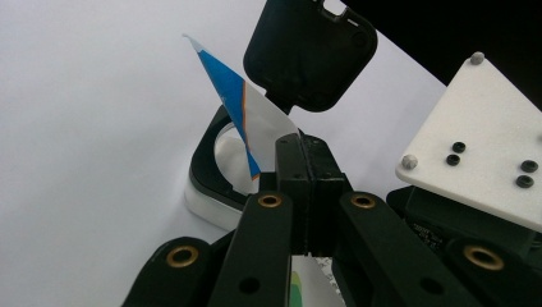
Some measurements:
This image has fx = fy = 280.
Of point (382, 122) and point (267, 82), which sits deeper in the scene? Looks like point (382, 122).
Of point (51, 108) and point (257, 60), which sits deeper in the scene? Looks like point (51, 108).
Of point (189, 56) and point (405, 65), which sits deeper in the scene? Looks like point (405, 65).
What is the distance between the camera and point (211, 173) in centimetres? 17.3 centimetres from the camera.
